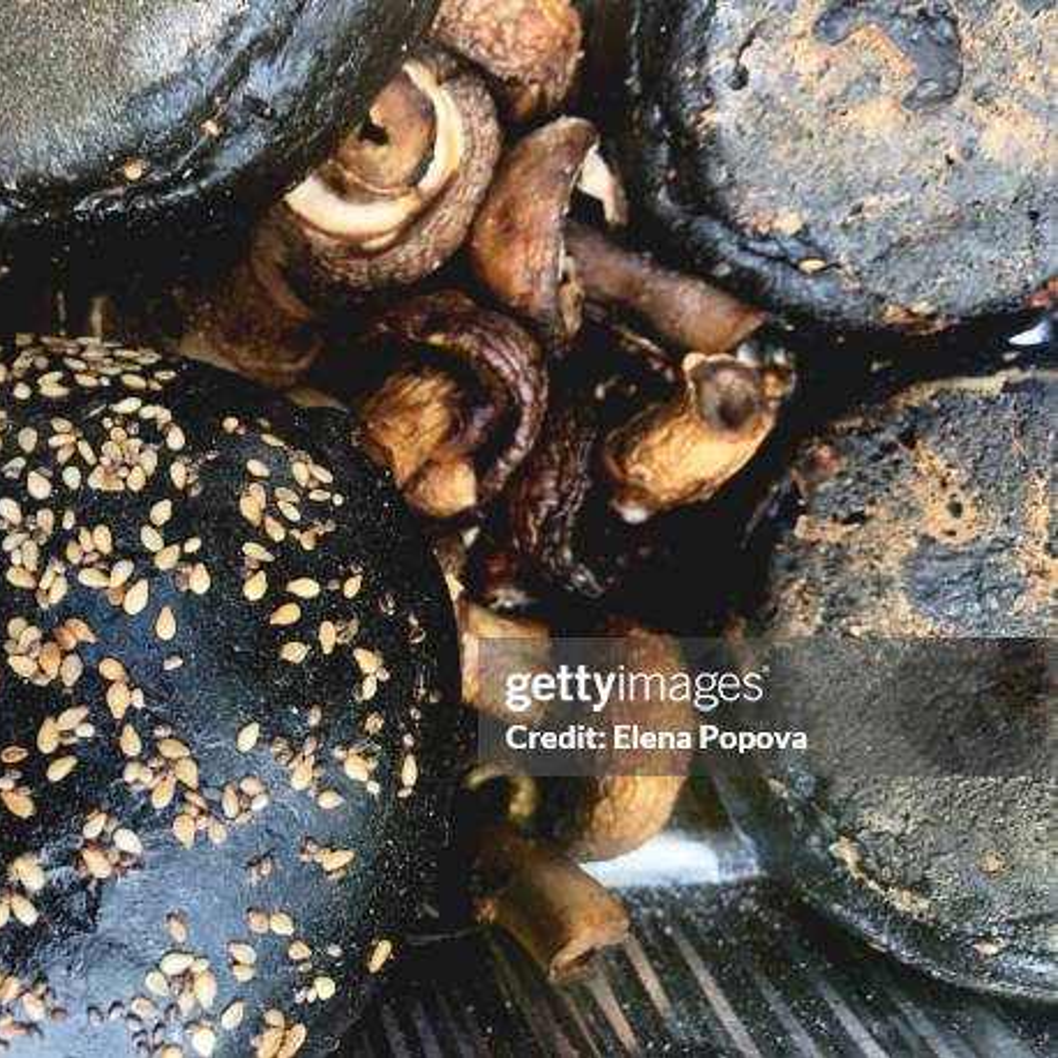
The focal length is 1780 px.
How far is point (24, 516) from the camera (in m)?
0.179
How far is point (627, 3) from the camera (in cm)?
20.7
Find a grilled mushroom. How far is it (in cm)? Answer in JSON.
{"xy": [398, 183], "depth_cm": 20.3}
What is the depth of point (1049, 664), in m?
0.204
